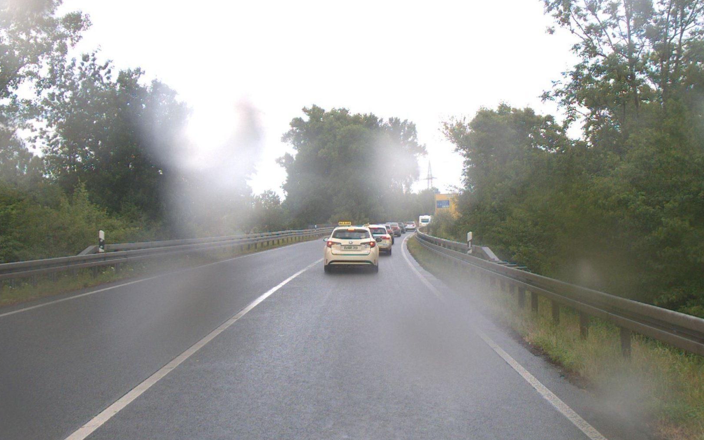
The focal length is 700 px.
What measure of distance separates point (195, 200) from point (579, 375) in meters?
36.4

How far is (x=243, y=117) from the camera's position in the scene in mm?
46401

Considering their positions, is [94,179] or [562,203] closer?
[562,203]

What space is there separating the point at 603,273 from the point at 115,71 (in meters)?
29.2

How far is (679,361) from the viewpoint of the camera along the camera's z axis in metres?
7.55

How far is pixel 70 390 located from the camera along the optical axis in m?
6.46

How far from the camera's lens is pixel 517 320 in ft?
34.5

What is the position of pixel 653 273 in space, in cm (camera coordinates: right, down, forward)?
(467, 79, 1074)

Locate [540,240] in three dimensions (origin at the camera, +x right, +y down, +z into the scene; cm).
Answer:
(485, 49, 1795)

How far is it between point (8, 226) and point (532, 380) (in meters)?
15.4

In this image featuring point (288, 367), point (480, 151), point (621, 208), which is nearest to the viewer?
point (288, 367)

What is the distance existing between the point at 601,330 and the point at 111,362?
6009mm

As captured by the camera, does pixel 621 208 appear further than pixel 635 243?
No

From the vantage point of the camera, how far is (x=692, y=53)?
64.4 feet

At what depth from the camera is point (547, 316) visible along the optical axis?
1168cm

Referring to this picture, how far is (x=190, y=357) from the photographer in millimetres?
8198

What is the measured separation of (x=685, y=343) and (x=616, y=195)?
15.3ft

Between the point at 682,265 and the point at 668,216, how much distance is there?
33.0 inches

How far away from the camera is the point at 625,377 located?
6.41 m

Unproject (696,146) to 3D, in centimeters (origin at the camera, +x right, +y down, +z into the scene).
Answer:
(516, -104, 1039)

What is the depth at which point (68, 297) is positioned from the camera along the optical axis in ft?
47.4

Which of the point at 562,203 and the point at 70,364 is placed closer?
the point at 70,364

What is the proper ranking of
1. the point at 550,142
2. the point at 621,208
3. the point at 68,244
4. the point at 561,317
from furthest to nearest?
1. the point at 550,142
2. the point at 68,244
3. the point at 561,317
4. the point at 621,208
